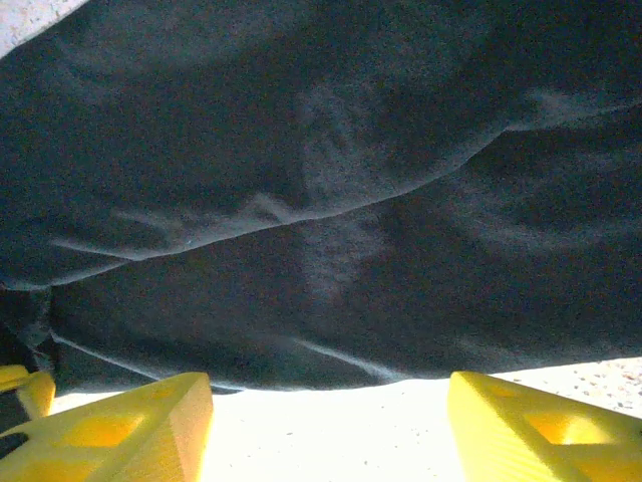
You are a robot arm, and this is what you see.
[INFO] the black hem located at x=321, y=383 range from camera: 8.1 inches.
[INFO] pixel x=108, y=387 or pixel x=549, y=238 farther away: Pixel x=108, y=387.
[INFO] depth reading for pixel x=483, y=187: 5.9 inches.
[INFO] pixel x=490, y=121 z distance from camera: 5.2 inches.
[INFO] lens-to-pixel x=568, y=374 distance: 6.5 inches.
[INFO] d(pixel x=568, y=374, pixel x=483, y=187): 3.5 inches.
